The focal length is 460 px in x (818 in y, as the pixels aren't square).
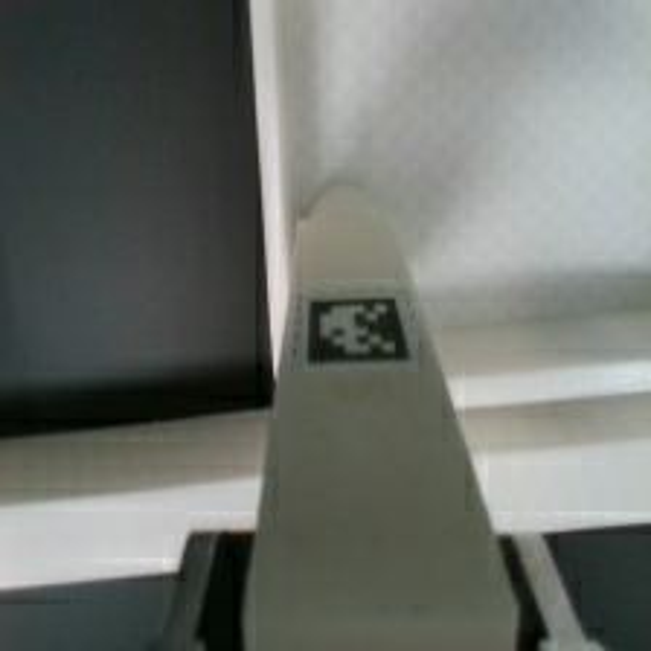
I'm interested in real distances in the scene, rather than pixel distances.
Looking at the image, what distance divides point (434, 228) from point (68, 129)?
13.5 cm

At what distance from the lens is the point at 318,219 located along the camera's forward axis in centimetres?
15.5

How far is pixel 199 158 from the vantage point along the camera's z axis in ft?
0.554

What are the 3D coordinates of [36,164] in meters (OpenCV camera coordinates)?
(-0.109, -0.032, 0.170)

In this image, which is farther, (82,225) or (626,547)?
(626,547)

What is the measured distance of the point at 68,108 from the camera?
0.166 metres

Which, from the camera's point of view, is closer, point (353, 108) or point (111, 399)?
point (353, 108)

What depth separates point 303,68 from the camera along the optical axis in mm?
159

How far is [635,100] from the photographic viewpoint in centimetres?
16.1

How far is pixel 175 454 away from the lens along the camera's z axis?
0.171 metres

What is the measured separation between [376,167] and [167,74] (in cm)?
7.7

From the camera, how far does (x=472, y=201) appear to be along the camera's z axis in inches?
6.66

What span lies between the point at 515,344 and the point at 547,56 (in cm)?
5.7

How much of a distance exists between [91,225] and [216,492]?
7.5cm

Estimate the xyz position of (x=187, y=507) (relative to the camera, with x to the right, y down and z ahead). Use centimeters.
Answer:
(-5.2, 3.8, 16.6)

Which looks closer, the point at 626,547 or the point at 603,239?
the point at 603,239

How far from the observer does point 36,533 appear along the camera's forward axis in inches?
6.65

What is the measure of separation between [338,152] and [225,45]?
45 millimetres

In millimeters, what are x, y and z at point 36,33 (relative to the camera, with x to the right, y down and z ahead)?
(-103, -56, 161)

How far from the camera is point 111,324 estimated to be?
0.183m

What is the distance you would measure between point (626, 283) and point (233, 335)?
15.2cm
